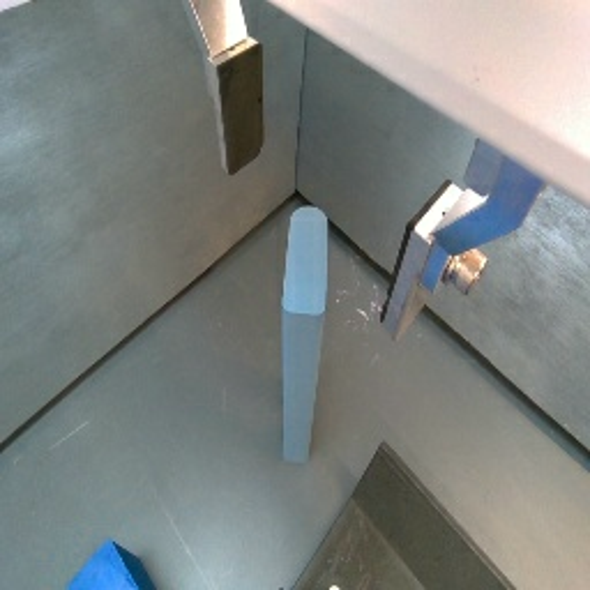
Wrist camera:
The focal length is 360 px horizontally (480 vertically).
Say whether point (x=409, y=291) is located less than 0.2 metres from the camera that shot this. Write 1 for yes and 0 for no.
1

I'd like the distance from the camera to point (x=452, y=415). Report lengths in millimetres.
Point (x=452, y=415) sits about 297 millimetres away.

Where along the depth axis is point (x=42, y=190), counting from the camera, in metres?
I'd say 0.285 metres.

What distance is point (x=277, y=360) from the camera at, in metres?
0.321 metres from the camera.

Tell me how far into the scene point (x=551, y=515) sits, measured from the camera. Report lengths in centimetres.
26.2 centimetres, roughly.

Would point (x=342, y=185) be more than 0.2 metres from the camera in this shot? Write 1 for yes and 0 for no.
1

